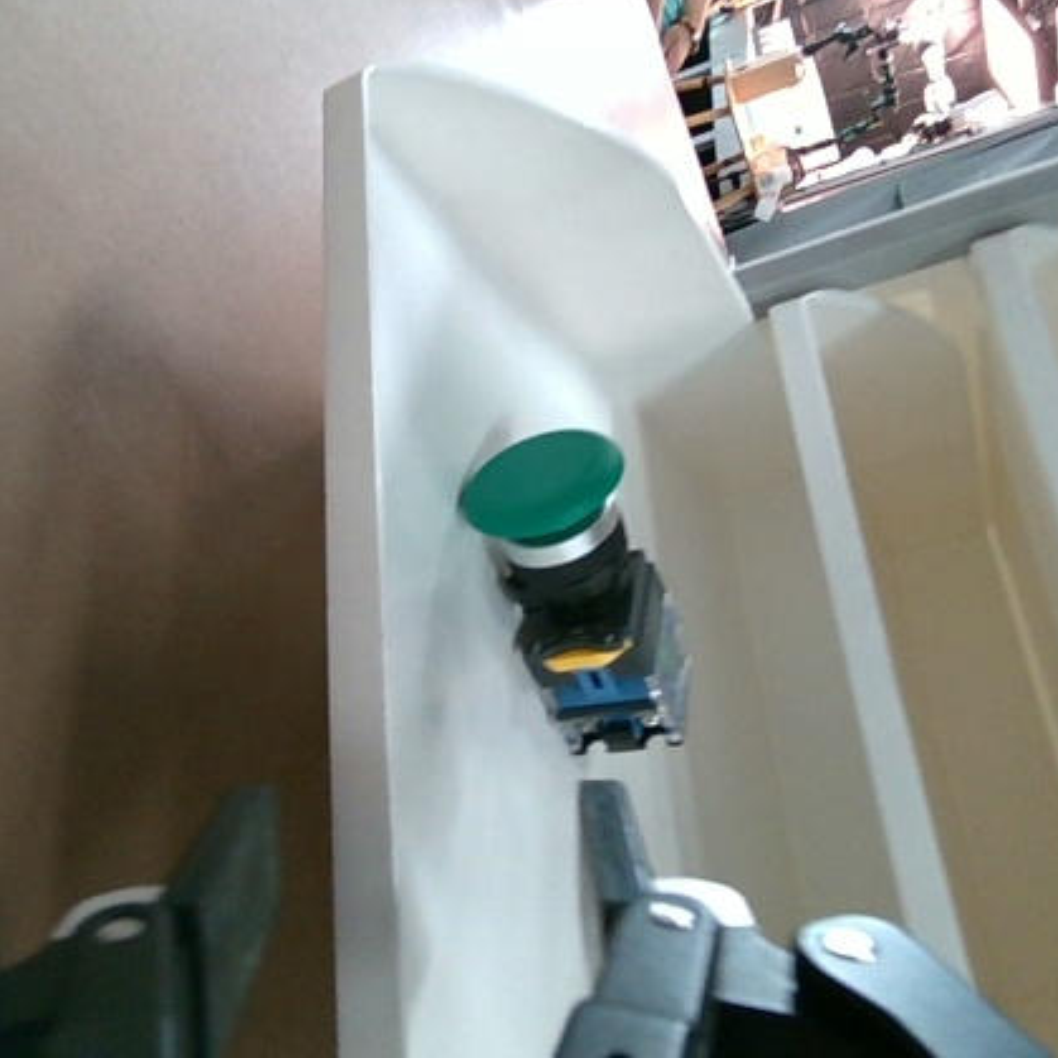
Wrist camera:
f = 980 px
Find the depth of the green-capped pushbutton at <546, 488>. About 22.8 cm from the camera.
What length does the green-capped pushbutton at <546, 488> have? I'd guess 3.8 cm.
